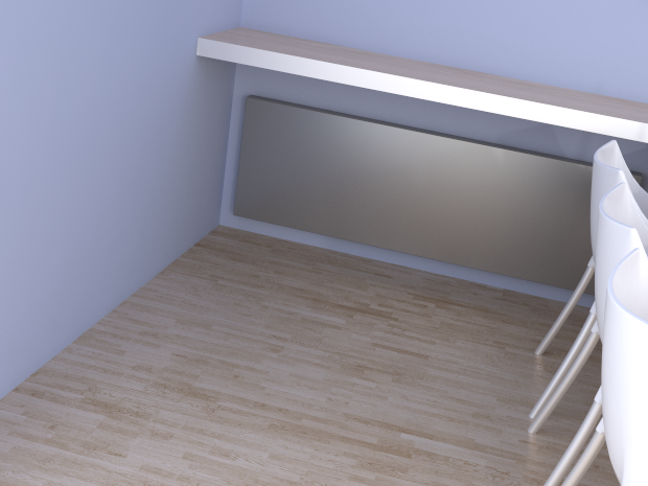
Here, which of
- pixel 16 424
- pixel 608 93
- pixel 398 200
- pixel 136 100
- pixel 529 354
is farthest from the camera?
pixel 398 200

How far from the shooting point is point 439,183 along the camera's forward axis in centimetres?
366

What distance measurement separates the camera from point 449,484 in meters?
2.39

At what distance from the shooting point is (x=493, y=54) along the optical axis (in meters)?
3.54

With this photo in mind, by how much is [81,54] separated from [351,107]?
1.43 metres

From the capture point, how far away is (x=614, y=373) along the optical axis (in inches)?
64.6

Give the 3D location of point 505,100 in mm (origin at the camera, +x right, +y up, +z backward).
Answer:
(609, 477, -3129)

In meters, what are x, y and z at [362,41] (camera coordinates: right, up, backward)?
(0.15, 0.78, -3.65)

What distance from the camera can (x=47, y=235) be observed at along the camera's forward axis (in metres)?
2.54

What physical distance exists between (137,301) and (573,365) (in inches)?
57.9

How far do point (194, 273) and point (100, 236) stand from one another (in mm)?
652

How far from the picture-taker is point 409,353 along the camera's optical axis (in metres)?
3.10

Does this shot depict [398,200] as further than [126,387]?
Yes

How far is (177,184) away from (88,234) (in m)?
0.69

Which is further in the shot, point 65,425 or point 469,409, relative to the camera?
point 469,409

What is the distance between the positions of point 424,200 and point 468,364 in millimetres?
843

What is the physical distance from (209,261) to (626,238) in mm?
1926

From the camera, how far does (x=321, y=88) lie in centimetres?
374

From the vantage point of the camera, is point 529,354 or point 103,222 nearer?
point 103,222

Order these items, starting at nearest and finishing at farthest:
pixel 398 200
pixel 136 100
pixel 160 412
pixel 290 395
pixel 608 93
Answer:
pixel 160 412 → pixel 290 395 → pixel 136 100 → pixel 608 93 → pixel 398 200

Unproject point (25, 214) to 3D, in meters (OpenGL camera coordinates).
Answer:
(-0.77, 0.07, -2.41)

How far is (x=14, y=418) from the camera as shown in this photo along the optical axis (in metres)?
2.40

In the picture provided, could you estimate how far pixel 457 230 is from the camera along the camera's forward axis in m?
3.70
